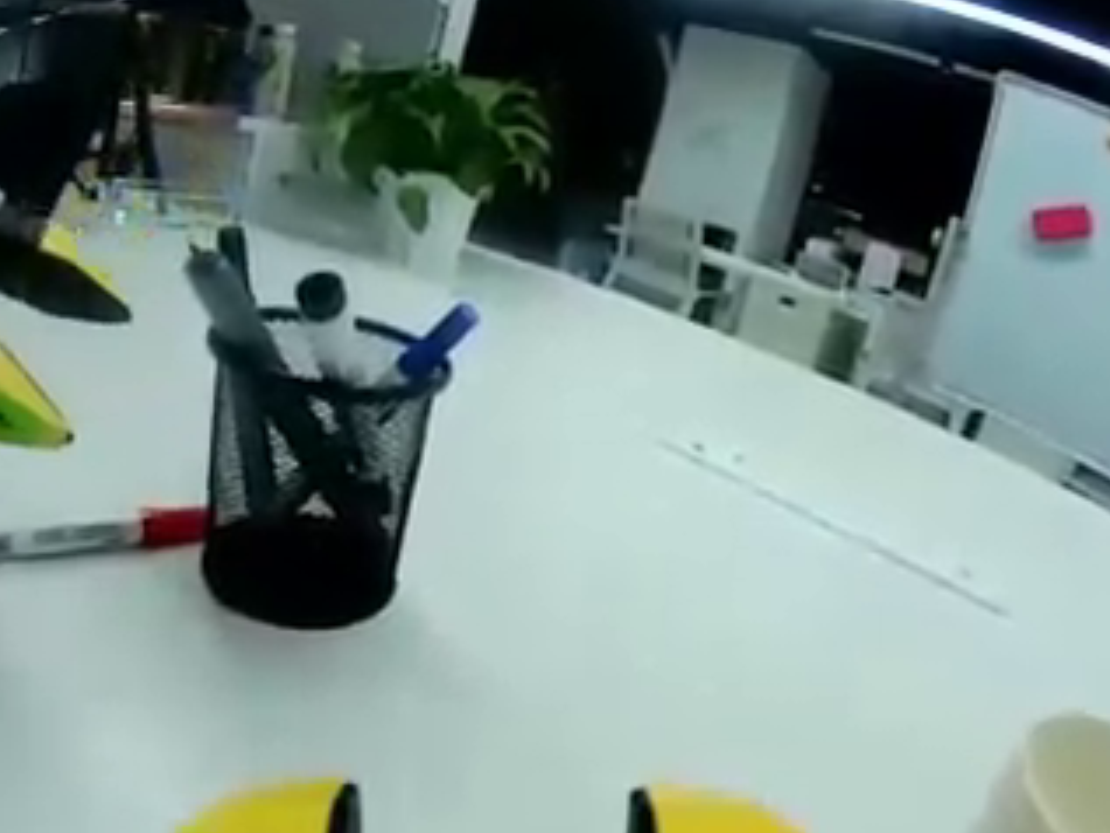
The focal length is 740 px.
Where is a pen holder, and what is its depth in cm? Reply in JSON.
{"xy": [316, 460], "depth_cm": 23.5}
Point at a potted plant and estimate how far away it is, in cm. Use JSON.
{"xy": [435, 138], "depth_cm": 92.1}
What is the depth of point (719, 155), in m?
5.17
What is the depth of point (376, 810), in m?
0.19
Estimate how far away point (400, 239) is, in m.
1.00
